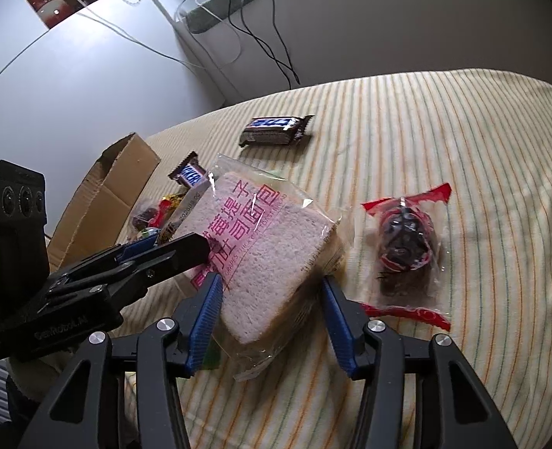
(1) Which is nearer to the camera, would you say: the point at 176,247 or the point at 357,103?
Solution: The point at 176,247
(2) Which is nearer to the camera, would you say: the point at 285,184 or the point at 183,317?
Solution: The point at 183,317
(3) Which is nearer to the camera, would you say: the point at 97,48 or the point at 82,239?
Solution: The point at 82,239
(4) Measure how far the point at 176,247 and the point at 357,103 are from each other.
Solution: Approx. 21.1 cm
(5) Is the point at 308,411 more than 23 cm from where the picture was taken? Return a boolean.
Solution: False
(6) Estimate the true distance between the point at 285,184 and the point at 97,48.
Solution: Approx. 56.9 cm
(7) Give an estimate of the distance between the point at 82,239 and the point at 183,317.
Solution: Approx. 24.7 cm
